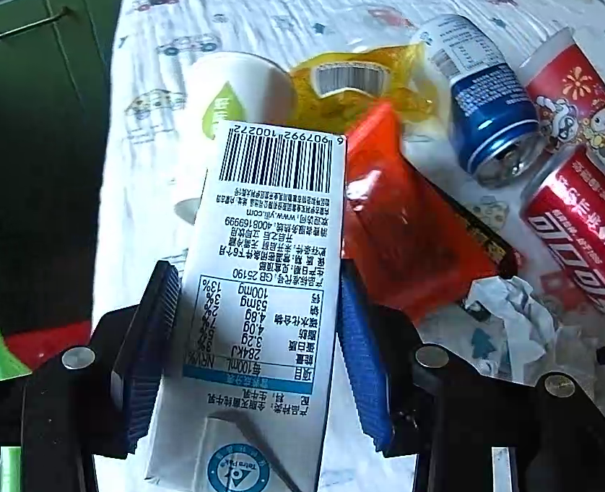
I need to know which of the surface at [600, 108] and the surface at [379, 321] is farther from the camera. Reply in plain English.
The surface at [600, 108] is more distant.
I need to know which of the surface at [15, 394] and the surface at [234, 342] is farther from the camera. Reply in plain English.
The surface at [234, 342] is more distant.
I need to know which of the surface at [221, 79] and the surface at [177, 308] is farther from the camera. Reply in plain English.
The surface at [221, 79] is more distant.
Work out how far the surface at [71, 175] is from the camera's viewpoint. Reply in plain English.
I'd say 83.7 centimetres.
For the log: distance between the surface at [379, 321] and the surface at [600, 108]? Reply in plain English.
Approximately 25.8 centimetres.
